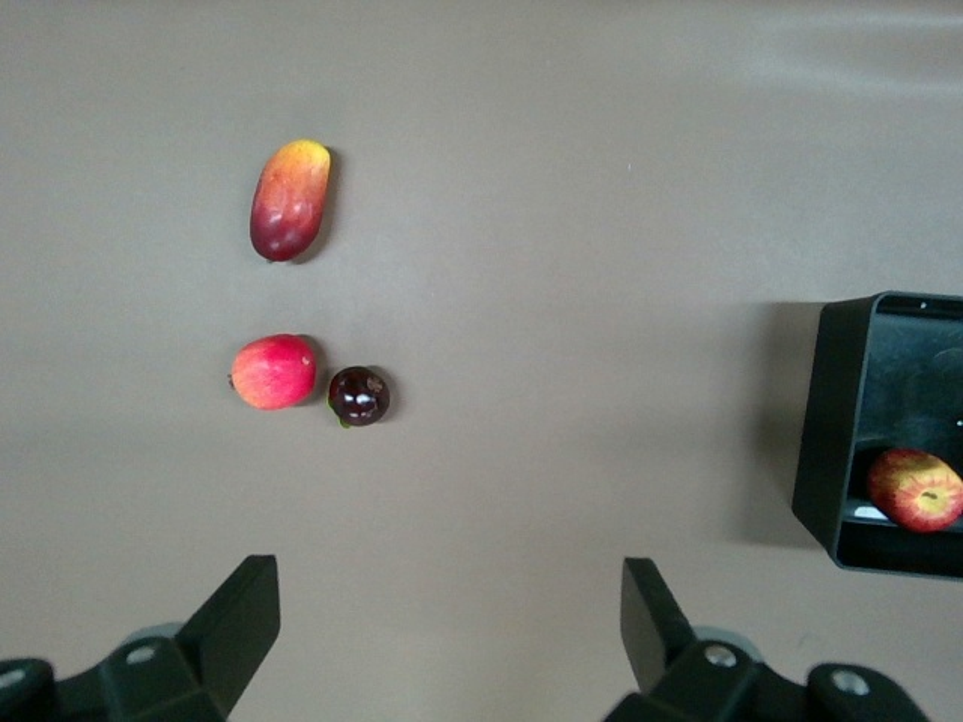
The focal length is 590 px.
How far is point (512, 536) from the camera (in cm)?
62.2
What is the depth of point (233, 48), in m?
0.583
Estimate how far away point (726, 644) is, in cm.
10.7
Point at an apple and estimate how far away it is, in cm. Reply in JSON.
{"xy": [917, 491], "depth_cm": 52.2}
